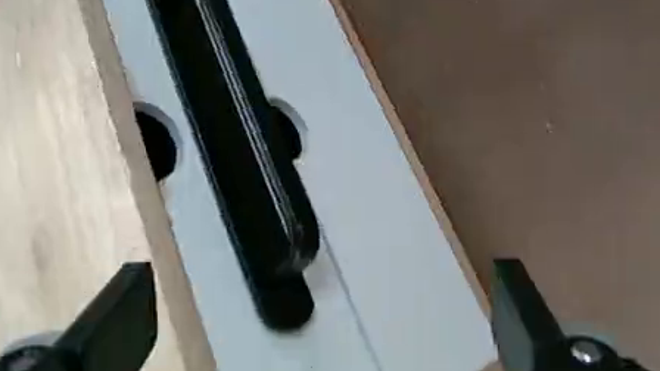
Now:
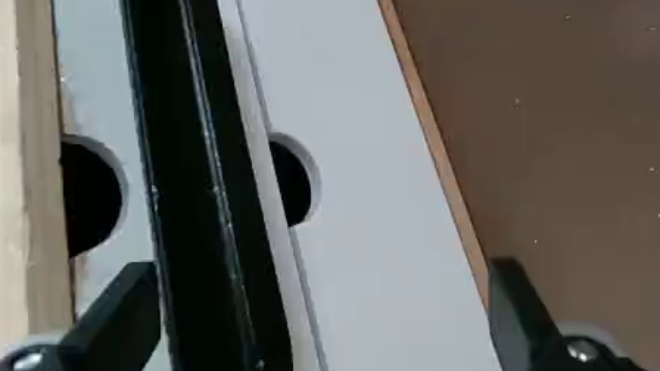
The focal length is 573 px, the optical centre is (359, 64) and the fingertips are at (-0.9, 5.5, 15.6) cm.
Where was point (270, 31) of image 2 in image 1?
[255, 26]
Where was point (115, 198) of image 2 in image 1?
[172, 146]
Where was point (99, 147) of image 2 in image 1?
[157, 113]
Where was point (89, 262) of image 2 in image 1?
[168, 185]
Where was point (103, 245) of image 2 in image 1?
[173, 174]
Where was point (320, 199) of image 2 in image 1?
[307, 143]
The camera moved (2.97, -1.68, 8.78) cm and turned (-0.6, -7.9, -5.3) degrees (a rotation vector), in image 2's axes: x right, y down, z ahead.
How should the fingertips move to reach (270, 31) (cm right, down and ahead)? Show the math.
Same point in image 1: (255, 26)
Lens distortion: small
With the camera's turn undone = (255, 26) rotated by (0.6, 7.9, 5.3) degrees = (339, 15)
Disparity in x = 339 - 270 = 69 px
Pixels from centre = 339 - 359 = -20 px
Depth = (focal length * move right - pixels from centre * move ahead) / disparity = (573 * 2.97 - (-20) * 8.78) / 69 = (1701.81 - (-175.6)) / 69 = 1877.41 / 69 = 27.2 cm
Right of the camera = (x - centre x) * depth / focal length = (270 - 359) * 27.2 / 573 = -4.2 cm
Down from the camera = (y - centre y) * depth / focal length = (31 - 64) * 27.2 / 573 = -1.6 cm
From the fingertips = (right, down, depth) - fingertips = (-4.2, -1.6, 27.2) - (-0.9, 5.5, 15.6) = (-3.3, -7.1, 11.6) cm
Is that point where the fingertips would close? no
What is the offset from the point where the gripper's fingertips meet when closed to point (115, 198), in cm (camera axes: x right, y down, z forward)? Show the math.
Same point in image 1: (172, 146)
Lens distortion: small
With the camera's turn undone = (172, 146) rotated by (0.6, 7.9, 5.3) degrees = (250, 124)
Disparity in x = 250 - 115 = 135 px
Pixels from centre = 250 - 359 = -109 px
Depth = (focal length * move right - pixels from centre * move ahead) / disparity = (573 * 2.97 - (-109) * 8.78) / 135 = (1701.81 - (-957.02)) / 135 = 2658.83 / 135 = 19.7 cm
Right of the camera = (x - centre x) * depth / focal length = (115 - 359) * 19.7 / 573 = -8.4 cm
Down from the camera = (y - centre y) * depth / focal length = (198 - 64) * 19.7 / 573 = 4.6 cm
From the fingertips = (right, down, depth) - fingertips = (-8.4, 4.6, 19.7) - (-0.9, 5.5, 15.6) = (-7.5, -0.9, 4.1) cm
Is that point where the fingertips would close? no
